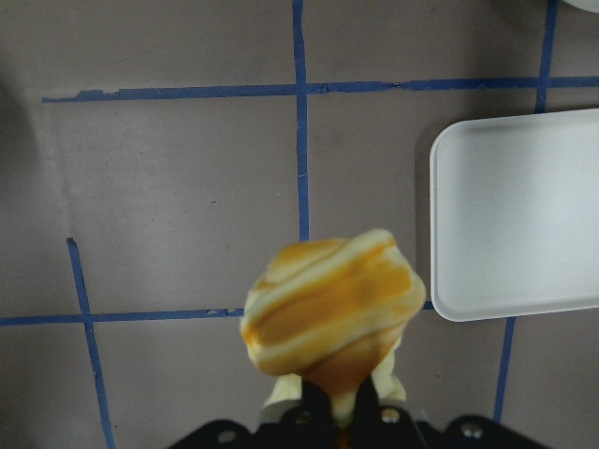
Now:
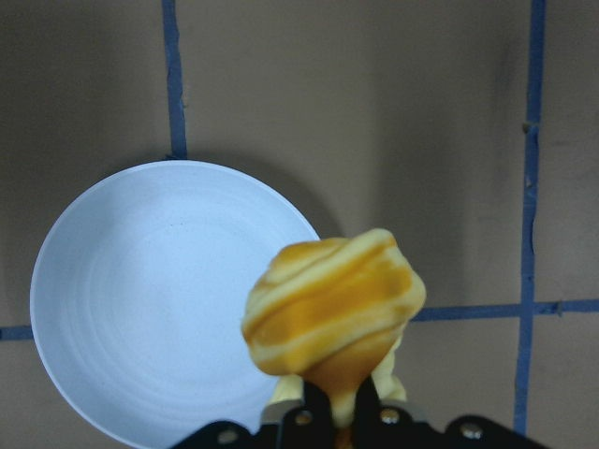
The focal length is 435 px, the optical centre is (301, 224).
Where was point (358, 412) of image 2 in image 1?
on the gripper
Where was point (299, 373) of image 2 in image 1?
moved
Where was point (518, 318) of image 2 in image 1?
[294, 96]
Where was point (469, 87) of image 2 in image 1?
out of view
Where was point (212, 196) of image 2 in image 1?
out of view
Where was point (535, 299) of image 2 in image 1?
[307, 80]
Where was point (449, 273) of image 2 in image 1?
[237, 57]
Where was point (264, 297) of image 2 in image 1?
moved
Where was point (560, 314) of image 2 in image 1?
[326, 93]
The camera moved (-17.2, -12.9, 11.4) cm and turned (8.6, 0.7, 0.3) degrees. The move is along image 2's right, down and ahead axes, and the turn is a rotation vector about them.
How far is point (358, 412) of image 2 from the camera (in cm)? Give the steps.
Match in image 1: it moves with the camera, so can't triangulate
Depth ≈ 12.1 cm
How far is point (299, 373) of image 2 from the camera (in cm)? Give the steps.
Match in image 1: it moved, so can't triangulate
Depth ≈ 12.3 cm
